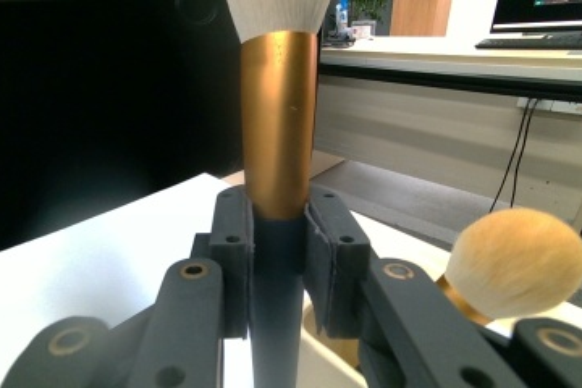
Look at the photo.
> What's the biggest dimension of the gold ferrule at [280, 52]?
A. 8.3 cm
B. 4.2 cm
B. 4.2 cm
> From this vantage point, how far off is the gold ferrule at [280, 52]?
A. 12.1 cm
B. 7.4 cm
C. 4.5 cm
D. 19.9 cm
B. 7.4 cm
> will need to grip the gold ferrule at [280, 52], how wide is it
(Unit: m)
0.016 m
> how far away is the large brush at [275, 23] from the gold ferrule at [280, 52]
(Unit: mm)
7 mm
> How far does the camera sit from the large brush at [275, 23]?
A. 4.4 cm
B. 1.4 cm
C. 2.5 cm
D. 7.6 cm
D. 7.6 cm
